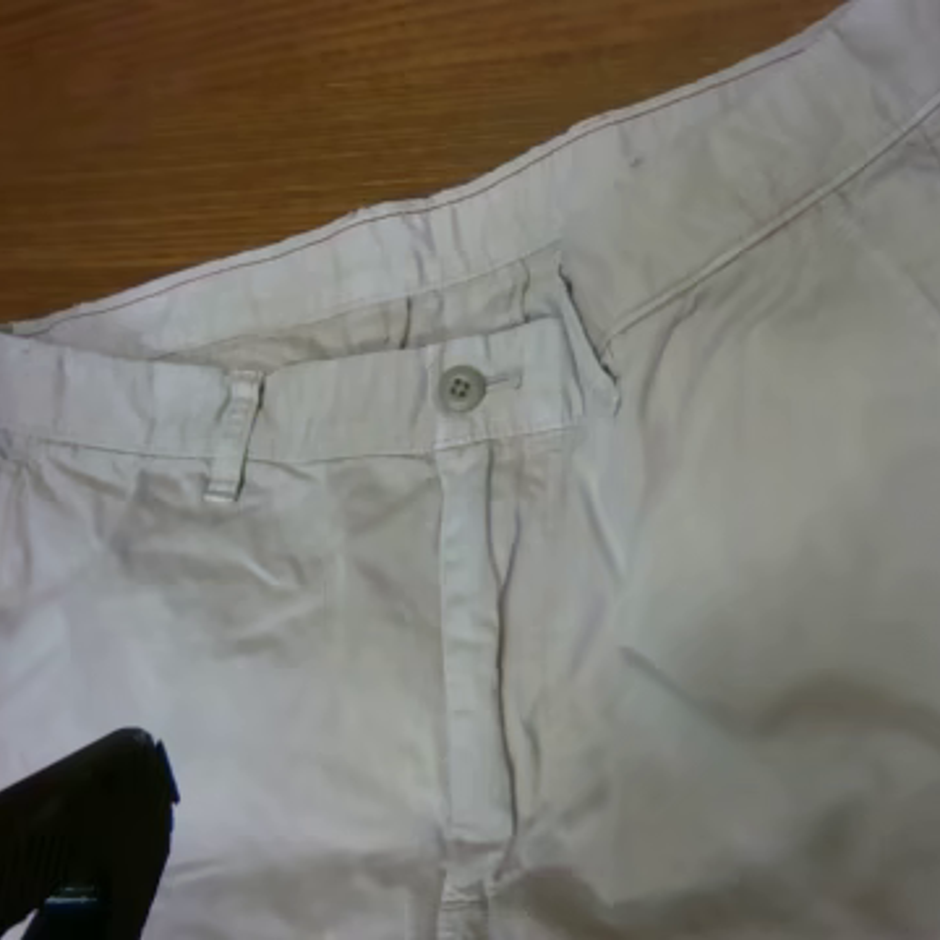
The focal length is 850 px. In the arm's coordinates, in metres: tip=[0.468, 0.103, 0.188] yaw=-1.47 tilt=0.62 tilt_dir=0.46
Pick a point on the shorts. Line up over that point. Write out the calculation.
Shorts: at (708, 468)
Spot straight below the gripper: (706, 658)
Gap right in the image: about 0.001 m
Gap up in the image: about 0.062 m
Image right, in the arm's axes = (cos(yaw), sin(yaw)) = (cos(-1.47), sin(-1.47)) = (0.101, -0.995)
Image up, in the arm's axes = (-sin(yaw), cos(yaw)) = (0.995, 0.101)
Move = gap right * image right + gap up * image up = 0.001 * (0.101, -0.995) + 0.062 * (0.995, 0.101) = (0.062, 0.005) m
Goal = tip + move = (0.468, 0.103) + (0.062, 0.005) = (0.530, 0.108) m
Distance to move = sqrt(0.062^2 + 0.005^2) = 0.062 m
Already lined up (within 0.02 m)? 0.062 >= 0.02, so no
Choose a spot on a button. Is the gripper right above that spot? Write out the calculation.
Button: at (458, 382)
Spot straight below the gripper: (706, 658)
Gap right in the image: about -0.089 m
Gap up in the image: about 0.096 m
Image right, in the arm's axes = (cos(yaw), sin(yaw)) = (cos(-1.47), sin(-1.47)) = (0.101, -0.995)
Image up, in the arm's axes = (-sin(yaw), cos(yaw)) = (0.995, 0.101)
Move = gap right * image right + gap up * image up = -0.089 * (0.101, -0.995) + 0.096 * (0.995, 0.101) = (0.087, 0.098) m
Goal = tip + move = (0.468, 0.103) + (0.087, 0.098) = (0.555, 0.201) m
Distance to move = sqrt(0.087^2 + 0.098^2) = 0.131 m
Lined up (within 0.02 m)? 0.131 >= 0.02, so no
